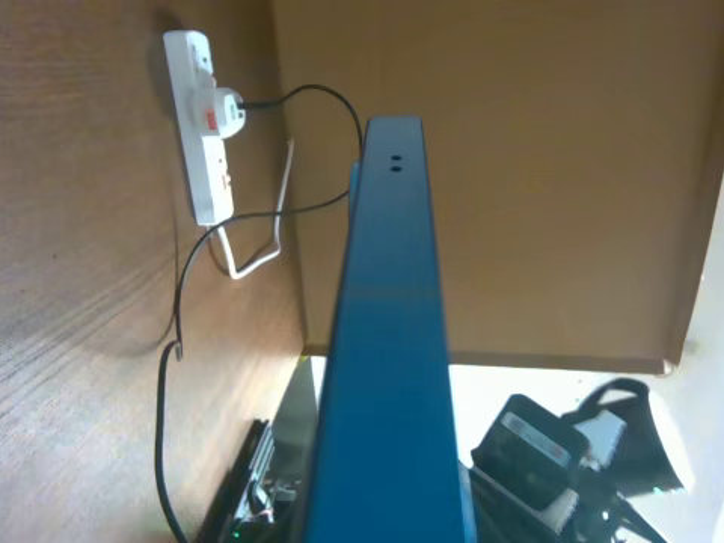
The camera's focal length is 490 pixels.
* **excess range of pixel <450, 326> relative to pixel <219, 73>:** 38.6 cm.
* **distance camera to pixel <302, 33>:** 85.1 cm.
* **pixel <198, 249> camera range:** 58.2 cm.
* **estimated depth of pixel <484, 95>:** 83.5 cm.
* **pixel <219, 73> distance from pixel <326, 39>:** 28.4 cm.
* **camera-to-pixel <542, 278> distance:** 94.6 cm.
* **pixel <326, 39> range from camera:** 84.8 cm.
